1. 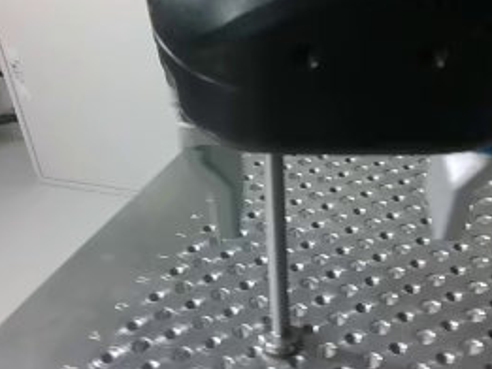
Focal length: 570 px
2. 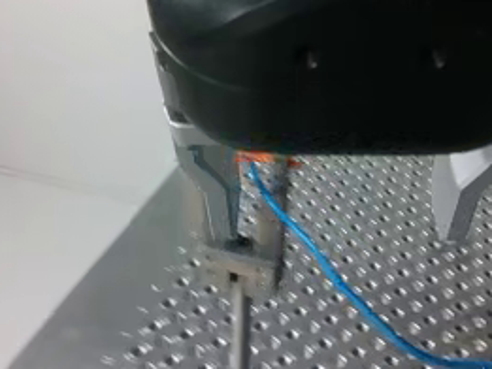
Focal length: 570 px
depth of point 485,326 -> 35.4 cm.
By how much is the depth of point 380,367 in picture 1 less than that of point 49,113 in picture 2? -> 125.6 cm.
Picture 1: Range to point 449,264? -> 29.0 cm.
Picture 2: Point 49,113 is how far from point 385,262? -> 126.3 cm.
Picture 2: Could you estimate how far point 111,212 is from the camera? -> 154.1 cm.
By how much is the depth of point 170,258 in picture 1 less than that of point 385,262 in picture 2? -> 8.9 cm.
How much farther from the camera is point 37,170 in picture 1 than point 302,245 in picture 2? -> 130.6 cm.
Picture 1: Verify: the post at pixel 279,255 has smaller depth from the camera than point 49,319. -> Yes.
